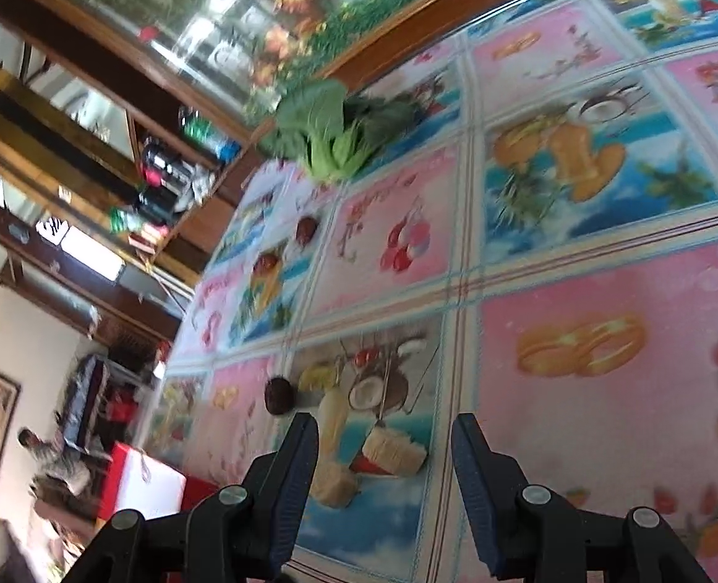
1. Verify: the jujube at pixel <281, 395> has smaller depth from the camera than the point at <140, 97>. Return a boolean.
true
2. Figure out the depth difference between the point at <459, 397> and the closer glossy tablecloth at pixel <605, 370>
0.041 m
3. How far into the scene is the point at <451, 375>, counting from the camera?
0.163 m
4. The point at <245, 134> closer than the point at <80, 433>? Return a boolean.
true
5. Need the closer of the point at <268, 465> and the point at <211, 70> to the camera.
the point at <268, 465>
